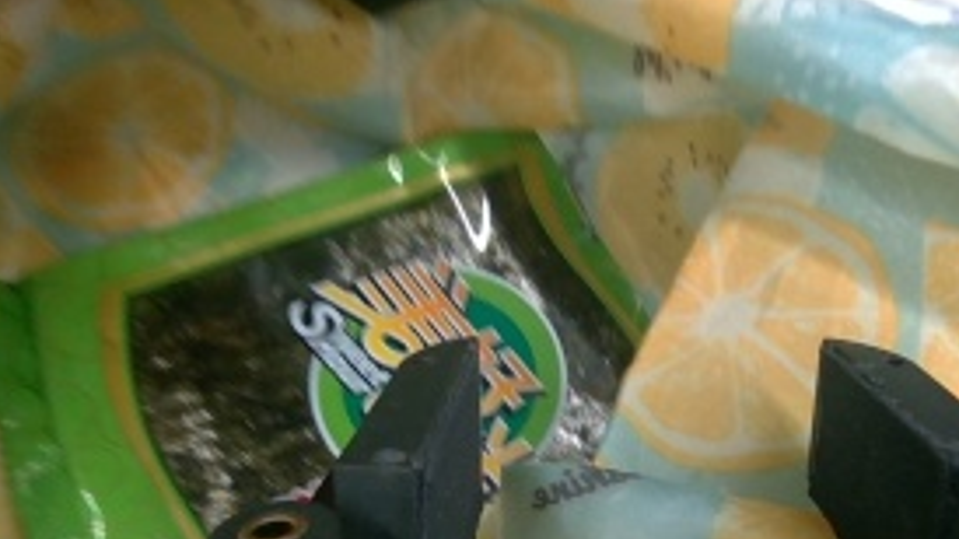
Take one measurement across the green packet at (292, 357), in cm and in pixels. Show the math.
True size ≈ 12.1 cm
Endpoints: (6, 466), (598, 241)
Apparent size = sqrt((598 - 6)^2 + (466 - 241)^2) = 633 px
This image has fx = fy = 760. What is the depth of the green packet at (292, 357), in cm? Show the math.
Depth = focal length * true size / apparent size = 760 * 12.1 / 633 = 14.5 cm
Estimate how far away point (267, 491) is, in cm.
13.9
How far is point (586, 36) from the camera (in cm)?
14.8
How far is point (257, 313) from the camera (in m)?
0.15
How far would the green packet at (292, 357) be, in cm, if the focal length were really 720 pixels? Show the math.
Depth = focal length * true size / apparent size = 720 * 12.1 / 633 = 13.8 cm
